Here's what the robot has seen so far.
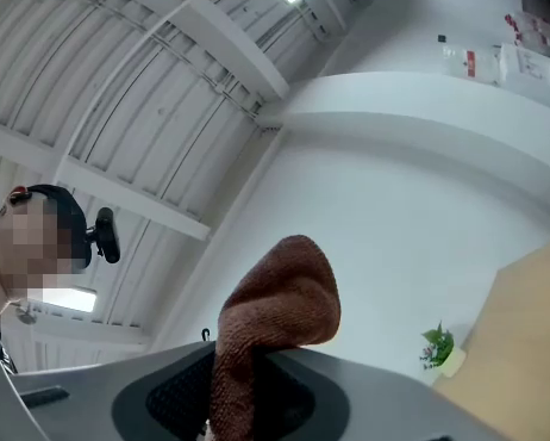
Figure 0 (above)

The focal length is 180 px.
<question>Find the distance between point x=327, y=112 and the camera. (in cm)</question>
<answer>133</answer>
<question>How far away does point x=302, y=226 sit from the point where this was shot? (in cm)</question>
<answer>133</answer>
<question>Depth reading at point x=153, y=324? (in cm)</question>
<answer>164</answer>
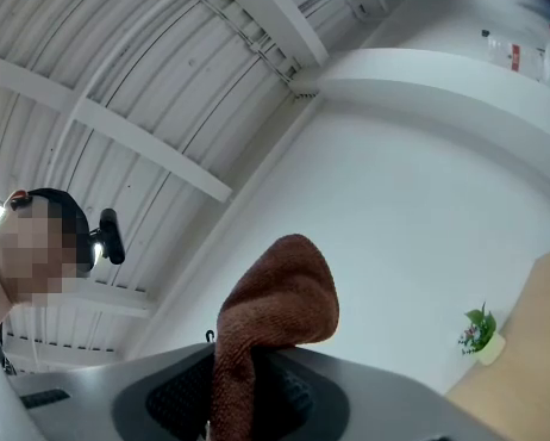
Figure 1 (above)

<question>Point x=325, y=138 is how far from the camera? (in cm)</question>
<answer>146</answer>
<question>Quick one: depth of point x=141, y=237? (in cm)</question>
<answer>152</answer>
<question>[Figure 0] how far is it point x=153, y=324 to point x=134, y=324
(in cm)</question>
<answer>29</answer>
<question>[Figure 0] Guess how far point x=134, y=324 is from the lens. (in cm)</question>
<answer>158</answer>
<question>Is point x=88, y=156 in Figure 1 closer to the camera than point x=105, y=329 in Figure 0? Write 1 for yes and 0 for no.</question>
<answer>1</answer>
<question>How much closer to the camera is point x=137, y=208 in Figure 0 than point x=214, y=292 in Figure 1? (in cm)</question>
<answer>28</answer>
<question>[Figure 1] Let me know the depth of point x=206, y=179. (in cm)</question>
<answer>142</answer>
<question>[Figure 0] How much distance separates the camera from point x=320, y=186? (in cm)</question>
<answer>139</answer>
